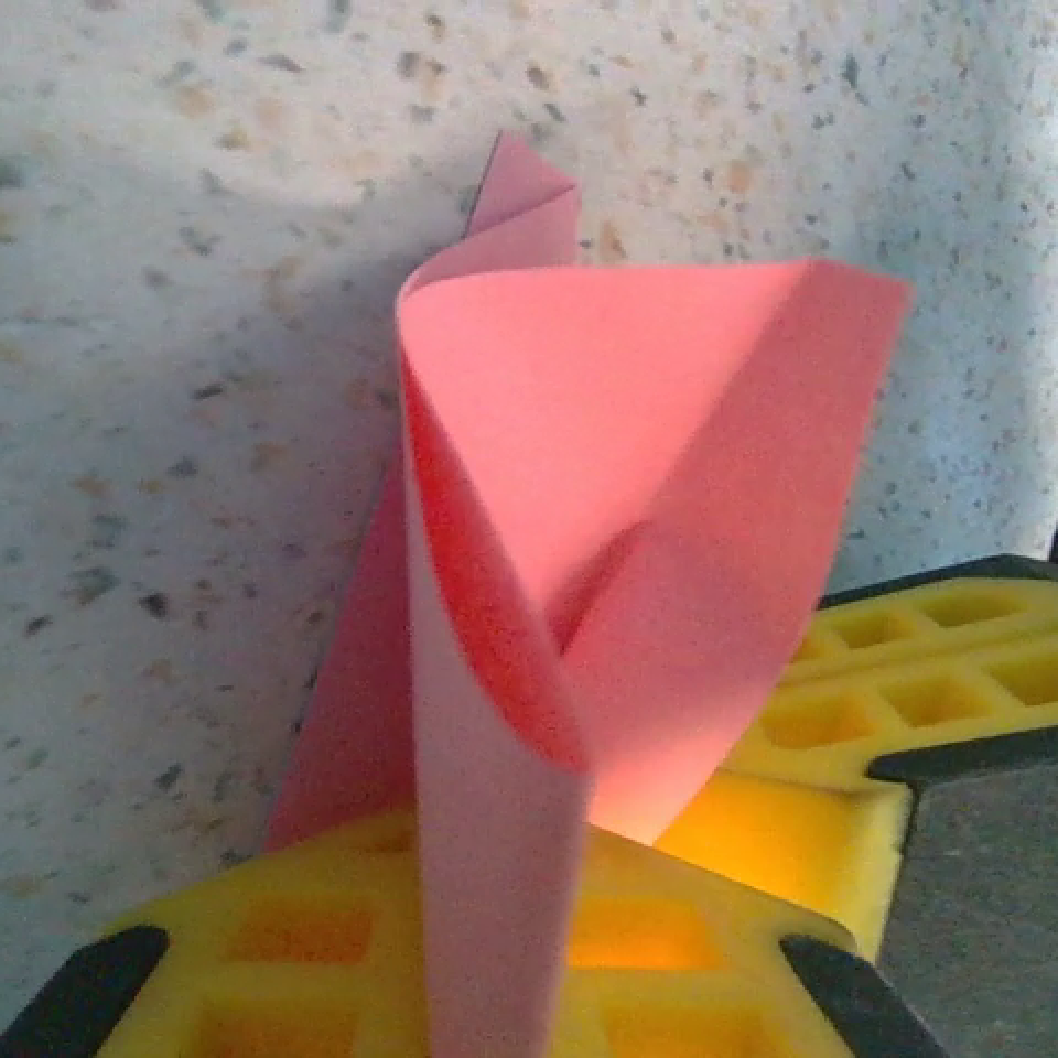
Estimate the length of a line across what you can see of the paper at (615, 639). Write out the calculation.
True span ≈ 4.5 cm
Endpoints: (361, 564), (771, 686)
Span in pixels = sqrt((771 - 361)^2 + (686 - 564)^2) = 428 px
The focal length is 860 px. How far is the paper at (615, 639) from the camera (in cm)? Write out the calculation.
Depth = focal length * true span / span in pixels = 860 * 4.5 / 428 = 9.0 cm
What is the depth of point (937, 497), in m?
0.159
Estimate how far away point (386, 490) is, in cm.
8.7
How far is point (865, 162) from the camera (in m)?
0.126
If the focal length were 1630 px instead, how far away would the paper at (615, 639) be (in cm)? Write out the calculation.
Depth = focal length * true span / span in pixels = 1630 * 4.5 / 428 = 17.1 cm
